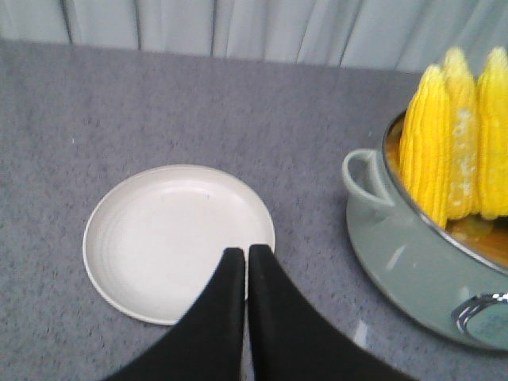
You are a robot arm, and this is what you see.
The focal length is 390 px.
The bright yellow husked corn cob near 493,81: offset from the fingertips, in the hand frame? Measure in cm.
The arm brings its fingertips to the bright yellow husked corn cob near 493,81 by translating the gripper 26.0 centimeters to the right, 1.0 centimeters up and 31.2 centimeters forward.
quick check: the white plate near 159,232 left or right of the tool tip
To bring the tool in line with the white plate near 159,232, nudge it left.
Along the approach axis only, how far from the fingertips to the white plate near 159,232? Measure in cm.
Depth-wise, along the approach, the white plate near 159,232 lies in front of the fingers by 28.4 centimeters.
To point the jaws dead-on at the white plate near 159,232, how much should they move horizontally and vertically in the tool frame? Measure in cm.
To center the white plate near 159,232 on the tool axis, the gripper moves 9.0 centimeters to the left and 14.9 centimeters down.
